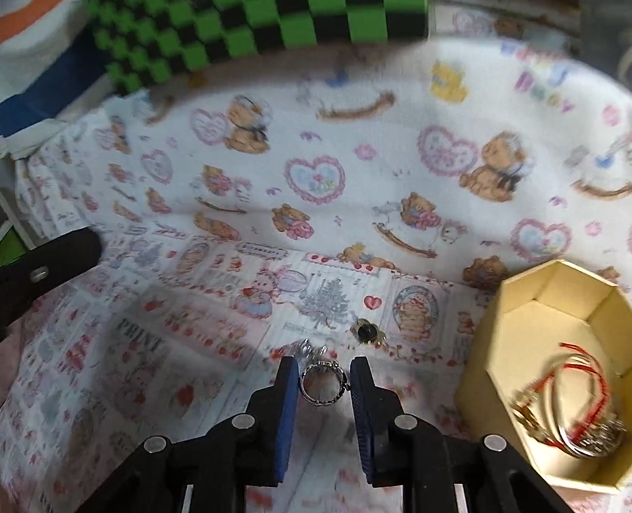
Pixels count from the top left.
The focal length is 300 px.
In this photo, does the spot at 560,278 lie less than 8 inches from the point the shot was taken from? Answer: yes
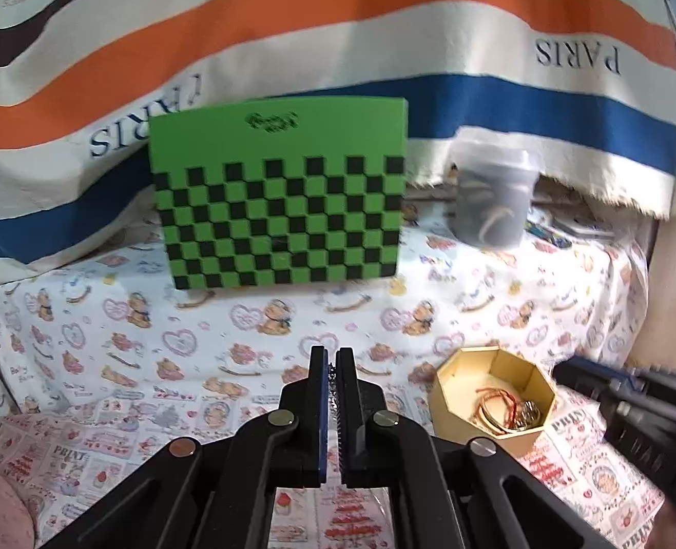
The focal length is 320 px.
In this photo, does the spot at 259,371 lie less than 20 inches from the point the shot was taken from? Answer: yes
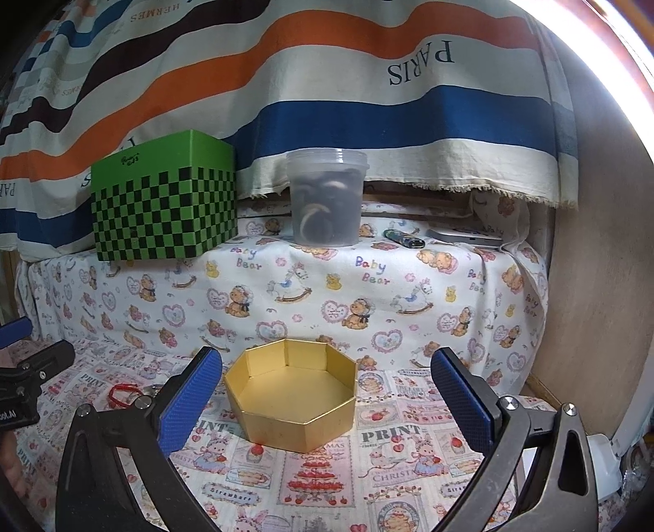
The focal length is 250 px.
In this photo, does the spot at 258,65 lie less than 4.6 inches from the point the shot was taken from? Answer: no
